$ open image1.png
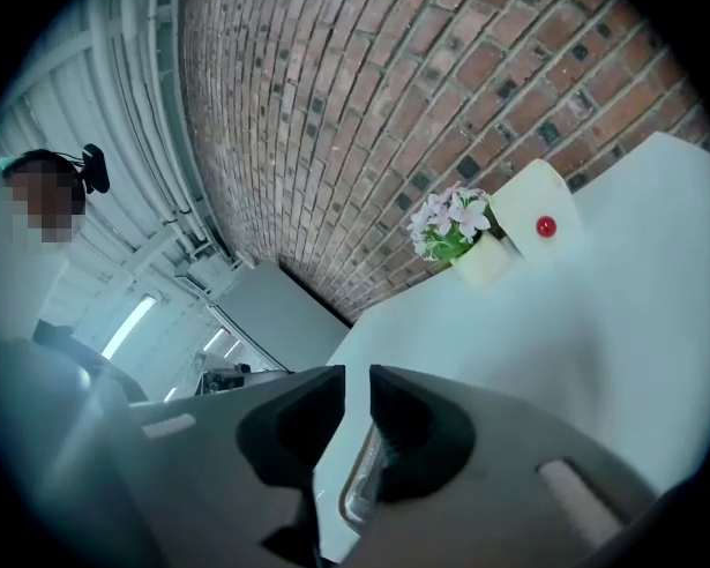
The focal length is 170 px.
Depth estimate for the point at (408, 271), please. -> About 615 millimeters.
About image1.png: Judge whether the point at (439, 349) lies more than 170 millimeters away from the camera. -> Yes.
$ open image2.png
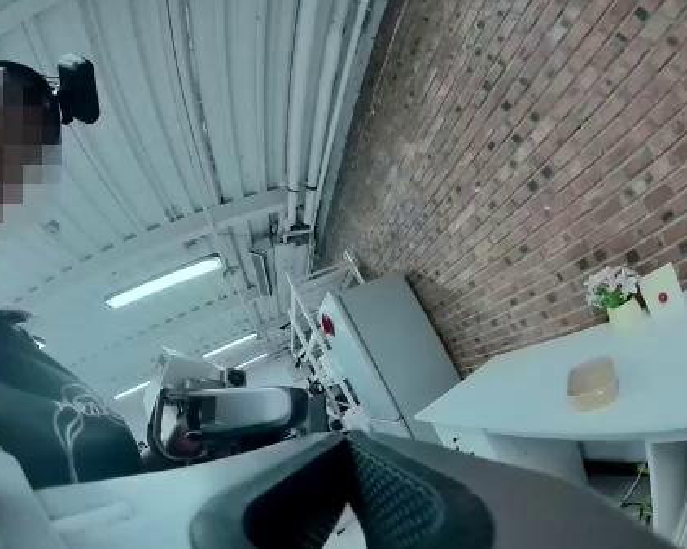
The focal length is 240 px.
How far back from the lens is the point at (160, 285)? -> About 2031 millimeters.
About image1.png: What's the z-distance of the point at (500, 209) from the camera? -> About 218 millimeters.
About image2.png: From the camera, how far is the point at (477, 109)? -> About 876 millimeters.
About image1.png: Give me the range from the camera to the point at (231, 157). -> About 674 millimeters.
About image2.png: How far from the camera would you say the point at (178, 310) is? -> About 3334 millimeters.
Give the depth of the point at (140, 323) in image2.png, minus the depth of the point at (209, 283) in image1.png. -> 713 millimeters.
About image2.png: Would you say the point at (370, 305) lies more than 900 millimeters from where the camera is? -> Yes.
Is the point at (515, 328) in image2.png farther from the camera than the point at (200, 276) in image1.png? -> No.
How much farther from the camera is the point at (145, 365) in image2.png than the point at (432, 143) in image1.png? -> 3459 millimeters.
